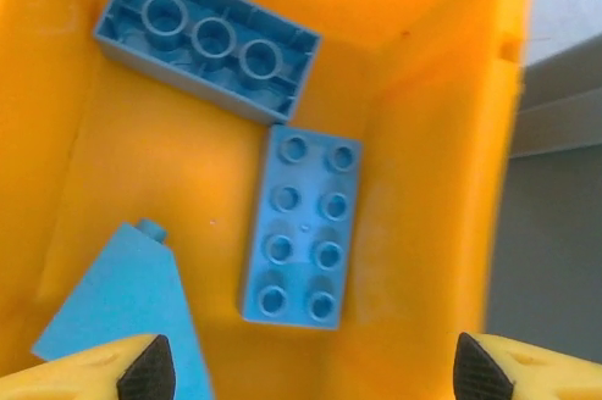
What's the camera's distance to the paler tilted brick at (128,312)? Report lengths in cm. 12.8 cm
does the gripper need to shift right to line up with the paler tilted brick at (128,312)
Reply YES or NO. NO
